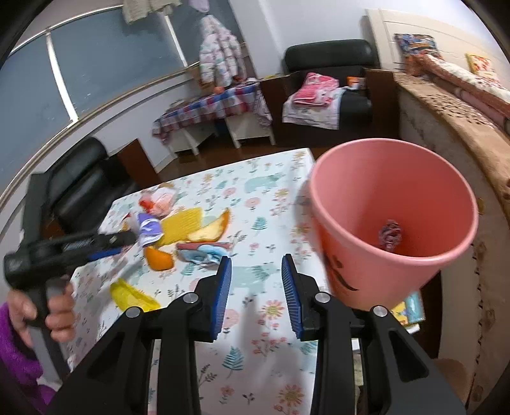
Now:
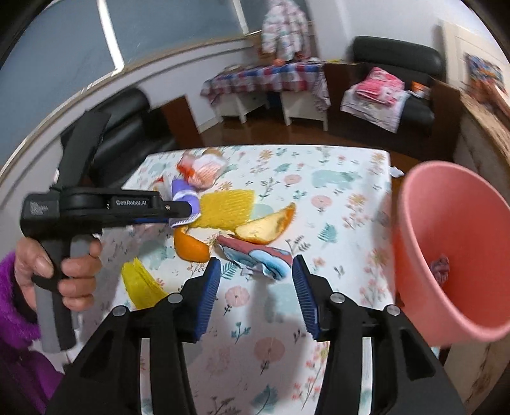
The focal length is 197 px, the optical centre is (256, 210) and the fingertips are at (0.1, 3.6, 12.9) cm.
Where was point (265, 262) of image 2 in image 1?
[209, 252]
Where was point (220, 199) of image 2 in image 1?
[176, 220]
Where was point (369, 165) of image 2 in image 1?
[291, 164]
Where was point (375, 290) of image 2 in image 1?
[301, 254]
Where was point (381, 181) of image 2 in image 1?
[300, 173]
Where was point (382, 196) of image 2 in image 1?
[301, 184]
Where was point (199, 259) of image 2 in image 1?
[167, 267]
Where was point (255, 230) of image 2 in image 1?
[203, 234]
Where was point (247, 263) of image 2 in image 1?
[200, 258]
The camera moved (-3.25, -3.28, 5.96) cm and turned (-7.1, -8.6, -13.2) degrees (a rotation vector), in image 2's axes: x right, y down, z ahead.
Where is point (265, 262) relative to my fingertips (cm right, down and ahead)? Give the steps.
Same point in image 1: (209, 252)
Lens distortion: small
With the camera's turn undone = (209, 252) rotated by (7.1, 8.6, 13.2) degrees = (234, 218)
Disparity in y = 218 − 262 = -44 px
Pixels from centre = 218 − 210 = 8 px
Depth = (focal length × move down − pixels from centre × move ahead) / disparity = (197 × (-3.28) − 8 × 5.96) / (-44) = (-646.16 − 47.68) / (-44) = -693.84 / (-44) = 15.8 cm
Right of the camera = (x − centre x) × depth / focal length = (265 − 256) × 15.8 / 197 = 0.7 cm
Down from the camera = (y − centre y) × depth / focal length = (262 − 210) × 15.8 / 197 = 4.2 cm
Offset = (right, down, depth) − fingertips = (0.7, 4.2, 15.8) − (0.1, 3.6, 12.9) = (0.6, 0.6, 2.9) cm
Between the fingers? no
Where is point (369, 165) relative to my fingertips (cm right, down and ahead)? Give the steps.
Same point in image 1: (291, 164)
Lens distortion: too large to triangulate
Depth by eye ≈ 23.8 cm
Right of the camera ≈ 15.9 cm
Down from the camera ≈ -6.3 cm
Offset = (right, down, depth) − fingertips = (15.9, -6.3, 23.8) − (0.1, 3.6, 12.9) = (15.8, -9.9, 10.9) cm
Between the fingers? no
